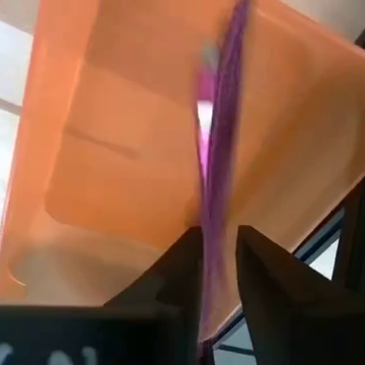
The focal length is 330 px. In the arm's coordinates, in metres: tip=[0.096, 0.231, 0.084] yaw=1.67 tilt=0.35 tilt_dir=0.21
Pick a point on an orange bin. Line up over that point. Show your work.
Orange bin: at (114, 193)
Spot straight below the gripper: (200, 105)
Error right in the image ≈ -0.056 m
Error up in the image ≈ -0.063 m
Image right, in the arm's axes = (cos(yaw), sin(yaw)) = (cos(1.67), sin(1.67)) = (-0.099, 0.995)
Image up, in the arm's axes = (-sin(yaw), cos(yaw)) = (-0.995, -0.099)
Move = error right × image right + error up × image up = -0.056 × (-0.099, 0.995) + (-0.063) × (-0.995, -0.099) = (0.068, -0.049) m
New position = tip + move = (0.096, 0.231) + (0.068, -0.049) = (0.164, 0.182) m
Length of the move = √(0.068² + (-0.049)²) = 0.084 m
Lined up already (within 0.02 m)? 0.084 ≥ 0.02, so no
